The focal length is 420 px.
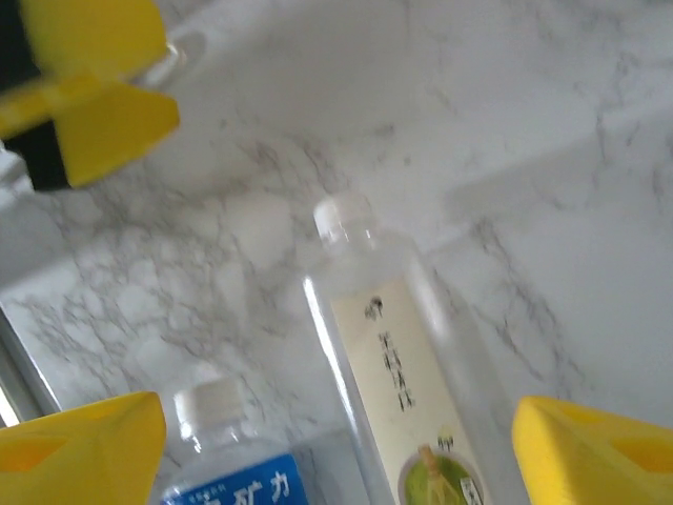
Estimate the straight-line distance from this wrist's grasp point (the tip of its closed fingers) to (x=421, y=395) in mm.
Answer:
73

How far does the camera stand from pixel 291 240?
25.3cm

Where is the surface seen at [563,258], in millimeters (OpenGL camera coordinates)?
(115, -1, -209)

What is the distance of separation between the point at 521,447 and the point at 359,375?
0.081 m

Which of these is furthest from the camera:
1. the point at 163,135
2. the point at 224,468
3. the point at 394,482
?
the point at 163,135

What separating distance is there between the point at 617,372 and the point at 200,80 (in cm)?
32.0

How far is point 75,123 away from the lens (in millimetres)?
196

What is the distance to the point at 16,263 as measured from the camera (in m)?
0.311

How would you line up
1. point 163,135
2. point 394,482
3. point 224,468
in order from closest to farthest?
point 394,482
point 224,468
point 163,135

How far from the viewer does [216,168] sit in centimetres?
28.3

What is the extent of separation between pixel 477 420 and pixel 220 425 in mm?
124

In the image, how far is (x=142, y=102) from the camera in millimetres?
204

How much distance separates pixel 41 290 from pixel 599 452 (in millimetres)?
345

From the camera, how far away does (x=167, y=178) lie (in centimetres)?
29.2

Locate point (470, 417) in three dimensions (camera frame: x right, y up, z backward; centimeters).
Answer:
(6.6, -7.9, -20.2)

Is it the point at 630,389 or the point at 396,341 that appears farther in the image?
the point at 630,389

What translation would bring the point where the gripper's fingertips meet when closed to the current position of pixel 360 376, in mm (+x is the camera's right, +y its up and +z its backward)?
(9, -12, -72)

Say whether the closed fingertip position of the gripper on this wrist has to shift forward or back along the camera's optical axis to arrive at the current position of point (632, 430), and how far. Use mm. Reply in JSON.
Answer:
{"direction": "back", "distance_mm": 21}

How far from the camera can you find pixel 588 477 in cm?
6.8

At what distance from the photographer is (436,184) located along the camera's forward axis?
9.33 inches

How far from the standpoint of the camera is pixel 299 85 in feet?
0.924

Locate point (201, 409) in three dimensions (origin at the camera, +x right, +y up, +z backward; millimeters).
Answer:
(-63, -72, -193)

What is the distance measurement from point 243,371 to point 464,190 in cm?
16.3

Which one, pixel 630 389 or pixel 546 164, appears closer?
pixel 630 389

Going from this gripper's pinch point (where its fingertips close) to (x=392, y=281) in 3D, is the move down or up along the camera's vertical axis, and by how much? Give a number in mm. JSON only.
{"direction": "up", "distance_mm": 25}

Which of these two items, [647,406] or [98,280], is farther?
[98,280]

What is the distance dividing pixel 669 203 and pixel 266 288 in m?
0.216
